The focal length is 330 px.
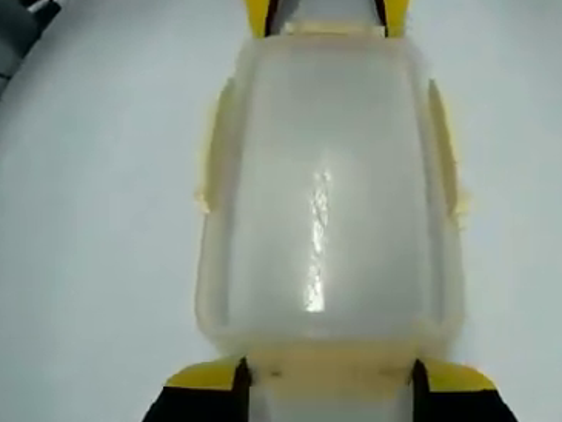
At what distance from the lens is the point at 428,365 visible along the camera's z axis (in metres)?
0.091

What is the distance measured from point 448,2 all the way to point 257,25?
0.516 ft

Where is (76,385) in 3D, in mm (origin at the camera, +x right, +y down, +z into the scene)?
(-111, 88, 127)

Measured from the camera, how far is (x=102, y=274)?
0.483 feet

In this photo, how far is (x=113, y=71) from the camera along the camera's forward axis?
20.4 cm

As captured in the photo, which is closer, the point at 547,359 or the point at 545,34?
the point at 547,359

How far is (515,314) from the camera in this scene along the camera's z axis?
115 millimetres

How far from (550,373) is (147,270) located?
0.660 feet

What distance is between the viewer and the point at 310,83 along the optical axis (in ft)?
0.533

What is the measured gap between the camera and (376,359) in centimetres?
11.3

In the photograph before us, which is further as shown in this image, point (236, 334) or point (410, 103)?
point (410, 103)

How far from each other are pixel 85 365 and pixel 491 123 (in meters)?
0.255

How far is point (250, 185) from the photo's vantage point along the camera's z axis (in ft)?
0.477

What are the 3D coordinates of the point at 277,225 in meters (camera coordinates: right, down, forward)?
(-0.001, 0.006, 0.137)

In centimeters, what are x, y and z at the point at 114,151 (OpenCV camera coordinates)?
(-10.0, -3.5, 17.4)

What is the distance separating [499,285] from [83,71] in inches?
12.32

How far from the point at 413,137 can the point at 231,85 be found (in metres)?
0.103

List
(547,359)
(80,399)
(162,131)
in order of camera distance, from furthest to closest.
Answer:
(162,131)
(80,399)
(547,359)

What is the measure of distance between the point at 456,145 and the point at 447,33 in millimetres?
101

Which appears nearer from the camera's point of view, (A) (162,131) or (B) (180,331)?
(B) (180,331)

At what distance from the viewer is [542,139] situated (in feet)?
0.474

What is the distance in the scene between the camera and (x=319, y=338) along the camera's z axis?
118 millimetres

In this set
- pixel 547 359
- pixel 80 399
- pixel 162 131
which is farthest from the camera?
pixel 162 131
